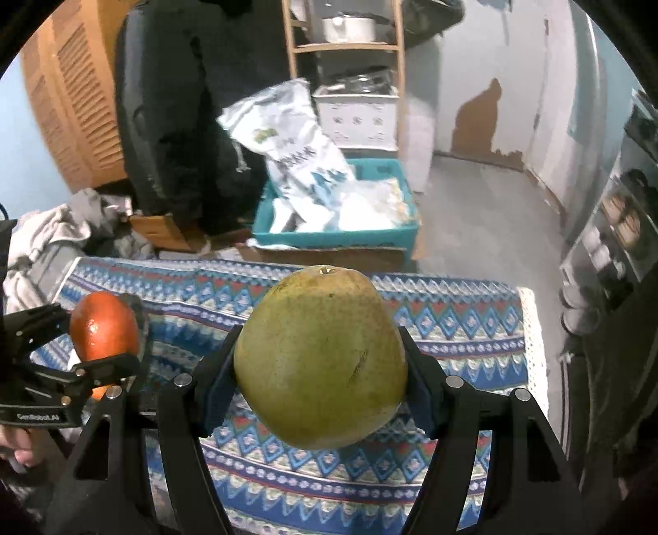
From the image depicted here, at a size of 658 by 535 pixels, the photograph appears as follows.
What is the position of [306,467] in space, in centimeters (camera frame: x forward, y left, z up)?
(24.1, 1.4, -24.9)

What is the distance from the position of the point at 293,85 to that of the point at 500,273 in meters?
0.929

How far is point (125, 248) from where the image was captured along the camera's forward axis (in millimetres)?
871

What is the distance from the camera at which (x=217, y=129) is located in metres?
0.533

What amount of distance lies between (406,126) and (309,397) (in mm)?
1059

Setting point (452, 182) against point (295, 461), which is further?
point (452, 182)

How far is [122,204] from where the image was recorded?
876 mm

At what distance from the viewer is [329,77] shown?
66.4cm

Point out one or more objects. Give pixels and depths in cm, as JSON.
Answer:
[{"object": "blue crate", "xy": [337, 239], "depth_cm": 51.2}]

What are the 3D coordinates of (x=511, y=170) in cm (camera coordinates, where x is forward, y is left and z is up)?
(122.3, -127.1, 63.2)

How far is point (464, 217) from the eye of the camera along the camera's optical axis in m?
0.990

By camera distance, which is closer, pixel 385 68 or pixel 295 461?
pixel 295 461

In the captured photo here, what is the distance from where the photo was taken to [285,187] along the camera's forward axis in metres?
0.562

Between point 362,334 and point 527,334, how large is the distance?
368 mm

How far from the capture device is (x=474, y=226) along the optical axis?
0.950 meters

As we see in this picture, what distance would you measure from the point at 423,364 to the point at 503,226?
3.937 feet

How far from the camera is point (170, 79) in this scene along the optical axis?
0.385 meters

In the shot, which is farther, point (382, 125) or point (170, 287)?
point (382, 125)
